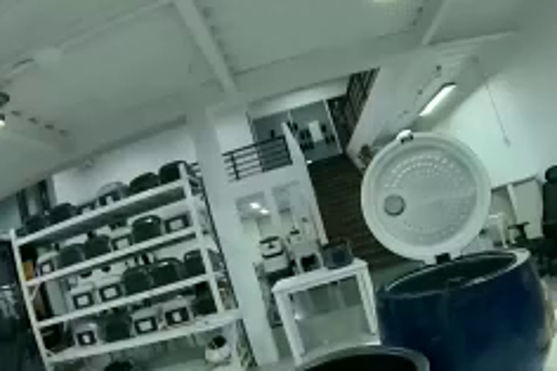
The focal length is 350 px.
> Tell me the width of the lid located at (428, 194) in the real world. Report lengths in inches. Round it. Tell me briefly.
The lid located at (428, 194): about 10 inches.
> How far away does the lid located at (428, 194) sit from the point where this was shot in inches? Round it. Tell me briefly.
The camera is 28 inches from the lid located at (428, 194).
